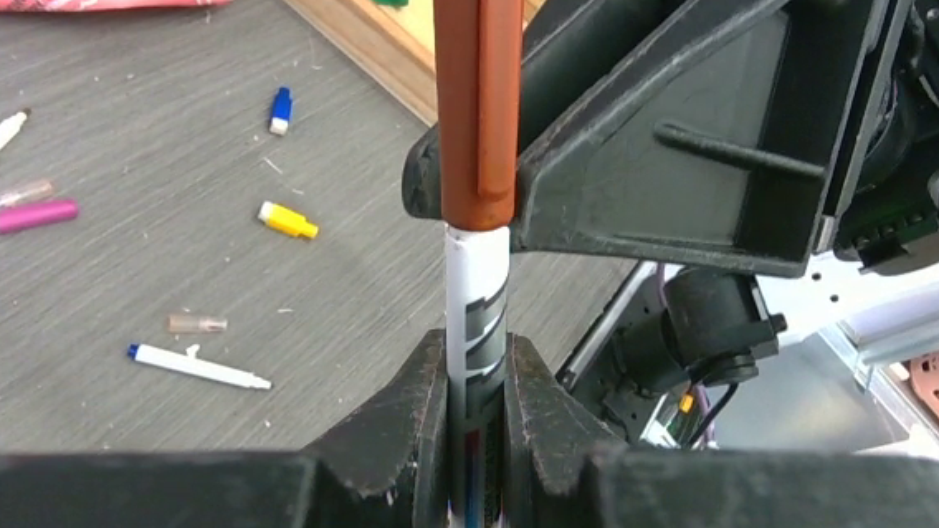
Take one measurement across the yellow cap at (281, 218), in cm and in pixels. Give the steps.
True span ≈ 4.2 cm
Opposite edges: (259, 209), (317, 234)
Apparent span = √((317 − 259)² + (234 − 209)²) = 63 px
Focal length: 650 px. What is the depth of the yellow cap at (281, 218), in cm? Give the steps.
Depth = focal length × true span ÷ apparent span = 650 × 4.2 ÷ 63 = 43.3 cm
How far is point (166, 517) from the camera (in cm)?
3.2
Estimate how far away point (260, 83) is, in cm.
50.1
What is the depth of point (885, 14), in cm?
14.6
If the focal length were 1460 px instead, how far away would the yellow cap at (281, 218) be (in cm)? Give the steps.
Depth = focal length × true span ÷ apparent span = 1460 × 4.2 ÷ 63 = 97.3 cm
